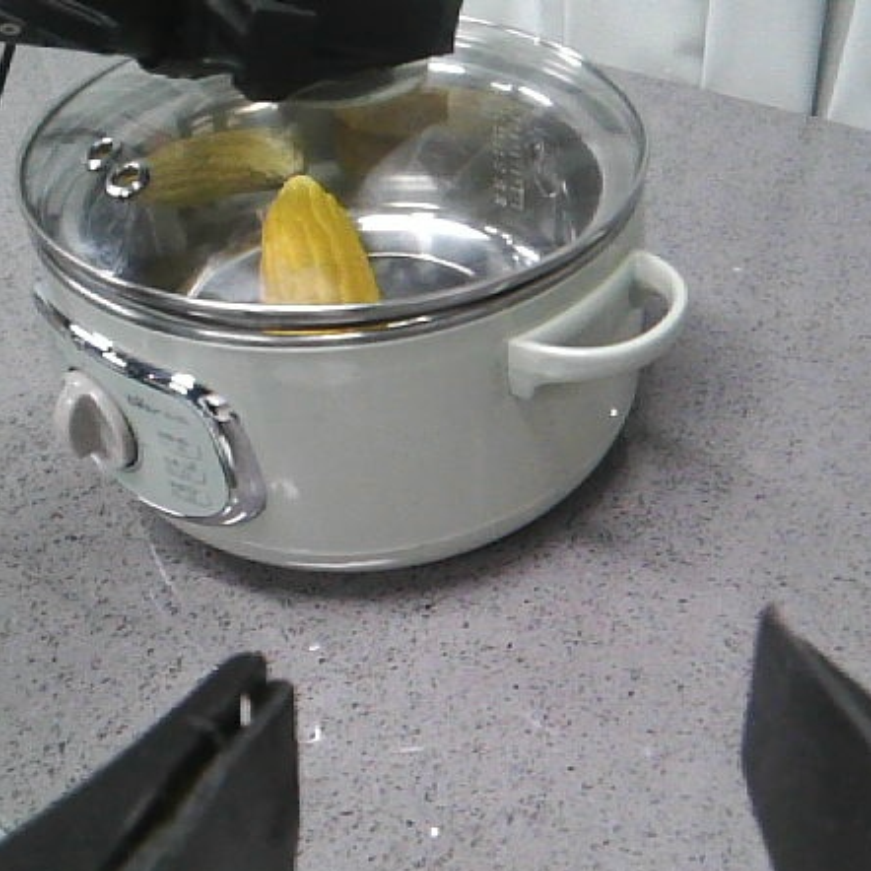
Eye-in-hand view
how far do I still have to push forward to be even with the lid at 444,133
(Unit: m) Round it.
0.39
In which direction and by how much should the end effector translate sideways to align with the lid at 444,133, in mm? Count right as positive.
-31
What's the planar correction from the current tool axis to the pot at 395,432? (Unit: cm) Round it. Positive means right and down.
(-4, 4)
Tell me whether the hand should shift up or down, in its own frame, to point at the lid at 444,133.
up
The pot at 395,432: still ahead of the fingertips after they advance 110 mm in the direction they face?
Yes.
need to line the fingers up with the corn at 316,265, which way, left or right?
left
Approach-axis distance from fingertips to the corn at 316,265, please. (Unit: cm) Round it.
30
